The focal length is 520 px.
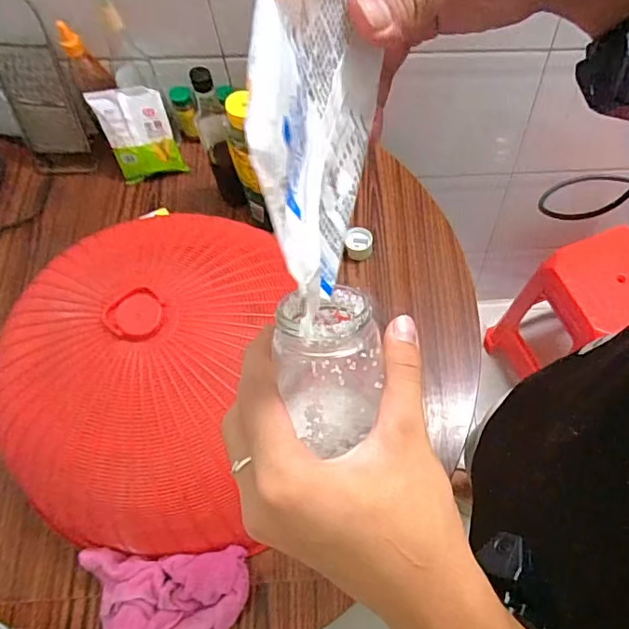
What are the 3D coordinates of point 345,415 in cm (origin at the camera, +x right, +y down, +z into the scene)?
(2.0, 5.9, 29.7)

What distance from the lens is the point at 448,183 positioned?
4.708 ft

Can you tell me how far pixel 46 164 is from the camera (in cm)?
125.0

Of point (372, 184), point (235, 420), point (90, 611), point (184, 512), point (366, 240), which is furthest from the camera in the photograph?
point (372, 184)

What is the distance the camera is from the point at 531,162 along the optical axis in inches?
52.94

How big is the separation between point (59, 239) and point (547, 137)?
109.5 centimetres

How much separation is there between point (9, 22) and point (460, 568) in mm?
1180

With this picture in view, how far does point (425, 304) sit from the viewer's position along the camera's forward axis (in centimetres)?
97.8

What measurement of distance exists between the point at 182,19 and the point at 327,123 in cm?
98.8

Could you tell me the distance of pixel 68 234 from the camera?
1122mm

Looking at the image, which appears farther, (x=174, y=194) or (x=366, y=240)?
(x=174, y=194)

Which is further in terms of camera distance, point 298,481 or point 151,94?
point 151,94

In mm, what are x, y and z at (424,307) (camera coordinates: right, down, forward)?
(213, -10, 973)

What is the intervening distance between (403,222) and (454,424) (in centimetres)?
44.9

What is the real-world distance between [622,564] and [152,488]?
54.7cm

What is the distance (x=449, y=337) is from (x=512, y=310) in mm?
699

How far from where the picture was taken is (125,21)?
1063mm

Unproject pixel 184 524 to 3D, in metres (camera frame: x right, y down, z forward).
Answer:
(-0.168, 0.281, 0.696)

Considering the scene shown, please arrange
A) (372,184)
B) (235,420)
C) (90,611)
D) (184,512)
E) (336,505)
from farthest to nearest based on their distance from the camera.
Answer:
1. (372,184)
2. (90,611)
3. (184,512)
4. (235,420)
5. (336,505)

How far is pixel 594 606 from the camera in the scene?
0.404 m

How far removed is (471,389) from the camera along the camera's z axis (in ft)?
3.015

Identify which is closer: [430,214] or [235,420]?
[235,420]

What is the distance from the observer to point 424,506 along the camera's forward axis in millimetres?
221
